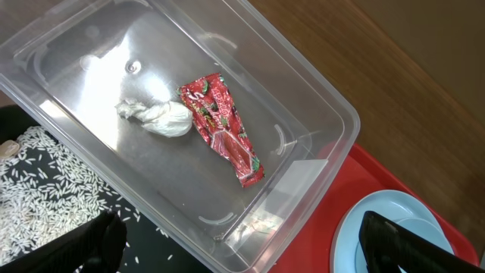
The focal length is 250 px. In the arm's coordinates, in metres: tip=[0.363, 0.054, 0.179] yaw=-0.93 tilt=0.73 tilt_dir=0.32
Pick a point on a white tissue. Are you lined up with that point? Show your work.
White tissue: at (165, 118)
Going straight down, the gripper lands at: (195, 205)
Error right in the picture ≈ -0.037 m
Error up in the picture ≈ 0.085 m
Picture right, in the arm's axes = (cos(yaw), sin(yaw)) = (cos(-0.93), sin(-0.93)) = (0.598, -0.802)
Picture up, in the arm's axes = (-sin(yaw), cos(yaw)) = (0.802, 0.598)
Move = error right × picture right + error up × picture up = -0.037 × (0.598, -0.802) + 0.085 × (0.802, 0.598) = (0.046, 0.081) m
New position = tip + move = (0.363, 0.054) + (0.046, 0.081) = (0.409, 0.135) m
Length of the move = √(0.046² + 0.081²) = 0.093 m
Lined up (within 0.02 m)? 0.093 ≥ 0.02, so no
